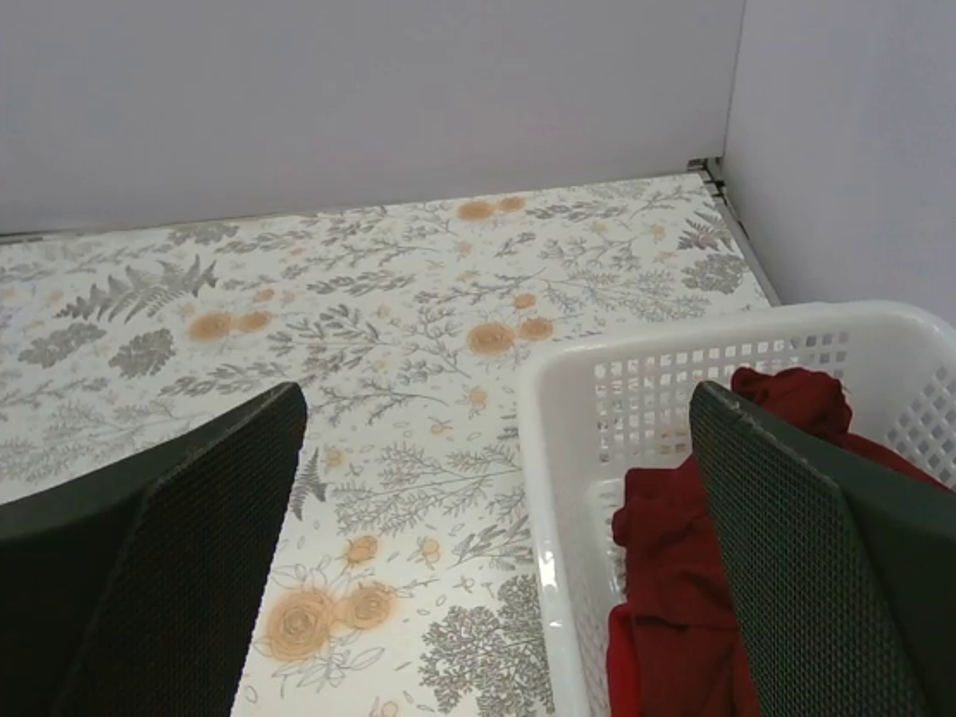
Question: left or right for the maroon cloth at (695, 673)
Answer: I'd say right.

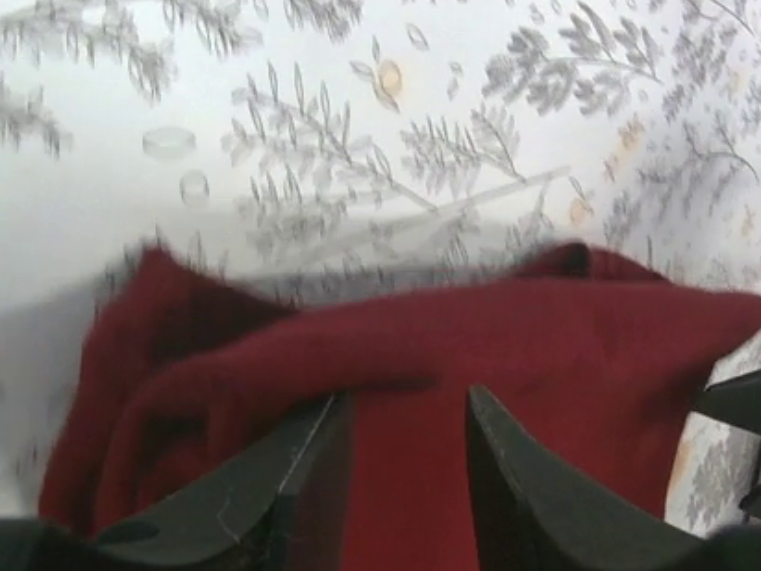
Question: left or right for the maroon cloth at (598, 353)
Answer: I'd say right.

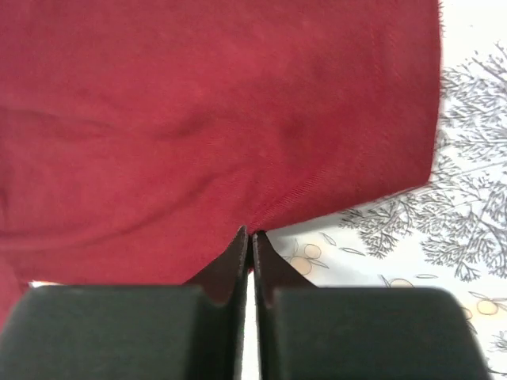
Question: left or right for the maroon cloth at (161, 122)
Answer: I'd say left.

